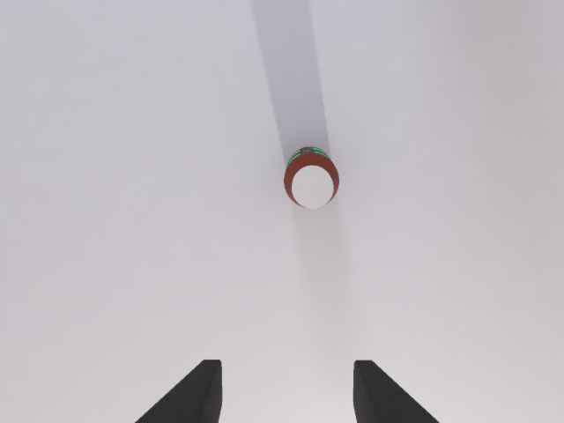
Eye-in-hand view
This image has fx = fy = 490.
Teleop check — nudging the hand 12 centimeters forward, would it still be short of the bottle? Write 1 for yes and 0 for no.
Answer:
1
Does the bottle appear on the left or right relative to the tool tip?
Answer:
Right.
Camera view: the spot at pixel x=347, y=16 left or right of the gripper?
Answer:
Right.
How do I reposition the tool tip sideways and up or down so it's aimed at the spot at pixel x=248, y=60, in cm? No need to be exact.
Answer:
Left 4 centimeters / up 12 centimeters.
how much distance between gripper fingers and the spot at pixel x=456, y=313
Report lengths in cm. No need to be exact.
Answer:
43 centimeters.
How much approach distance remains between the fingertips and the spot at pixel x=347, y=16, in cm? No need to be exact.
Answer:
36 centimeters.
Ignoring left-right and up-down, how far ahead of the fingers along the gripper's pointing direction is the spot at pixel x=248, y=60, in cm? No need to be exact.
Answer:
37 centimeters.
